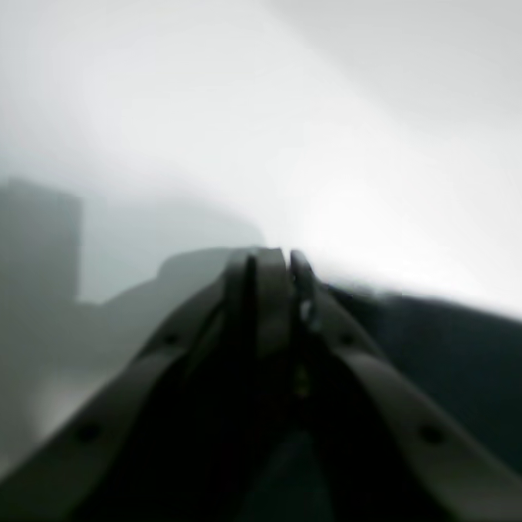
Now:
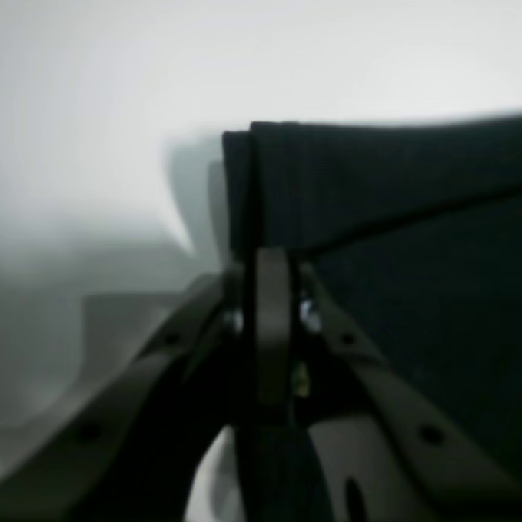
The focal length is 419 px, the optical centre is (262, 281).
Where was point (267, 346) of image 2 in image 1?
moved
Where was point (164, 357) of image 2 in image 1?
on the gripper
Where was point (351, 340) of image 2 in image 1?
on the gripper
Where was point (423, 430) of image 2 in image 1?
on the gripper
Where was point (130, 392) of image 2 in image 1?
on the gripper
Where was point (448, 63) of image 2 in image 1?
out of view
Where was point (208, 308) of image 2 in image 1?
on the gripper
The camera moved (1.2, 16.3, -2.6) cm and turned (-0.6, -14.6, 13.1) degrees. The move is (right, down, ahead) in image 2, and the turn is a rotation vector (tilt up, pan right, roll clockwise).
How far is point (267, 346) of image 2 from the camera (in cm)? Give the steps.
Same point in image 1: it moved, so can't triangulate
Depth by eye ≈ 9.6 cm
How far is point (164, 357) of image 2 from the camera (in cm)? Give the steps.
Same point in image 1: it moves with the camera, so can't triangulate
Depth by eye ≈ 8.0 cm
